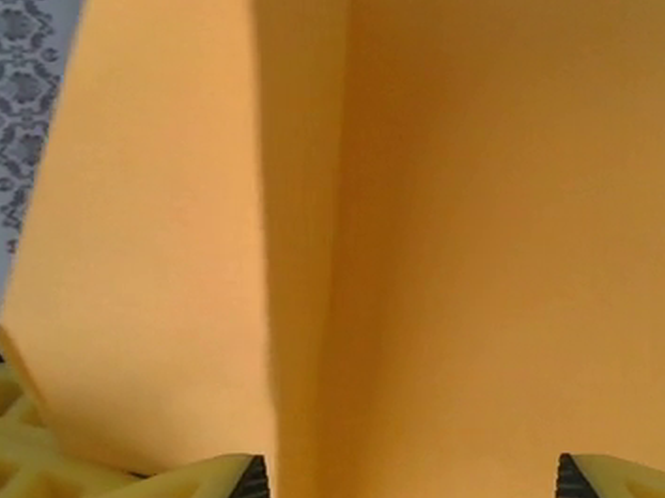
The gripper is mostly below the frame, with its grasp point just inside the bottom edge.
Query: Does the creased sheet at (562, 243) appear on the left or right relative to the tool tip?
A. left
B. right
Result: B.
